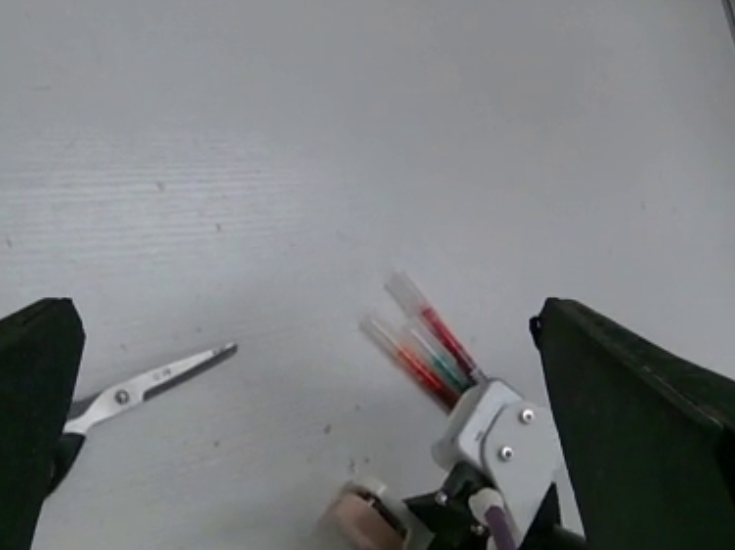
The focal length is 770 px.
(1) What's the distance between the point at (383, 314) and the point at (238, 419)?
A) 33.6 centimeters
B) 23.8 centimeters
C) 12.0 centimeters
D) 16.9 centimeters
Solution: C) 12.0 centimeters
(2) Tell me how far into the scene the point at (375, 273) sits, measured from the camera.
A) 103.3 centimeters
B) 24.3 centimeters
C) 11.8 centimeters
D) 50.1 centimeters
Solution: D) 50.1 centimeters
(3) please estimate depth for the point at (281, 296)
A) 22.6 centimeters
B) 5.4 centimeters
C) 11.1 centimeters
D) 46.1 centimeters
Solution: D) 46.1 centimeters
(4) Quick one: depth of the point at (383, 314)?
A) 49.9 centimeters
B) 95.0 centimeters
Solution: A) 49.9 centimeters
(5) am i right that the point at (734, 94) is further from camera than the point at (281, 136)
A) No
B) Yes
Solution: B) Yes
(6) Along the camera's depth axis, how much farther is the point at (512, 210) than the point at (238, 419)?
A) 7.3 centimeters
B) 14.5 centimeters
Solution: B) 14.5 centimeters
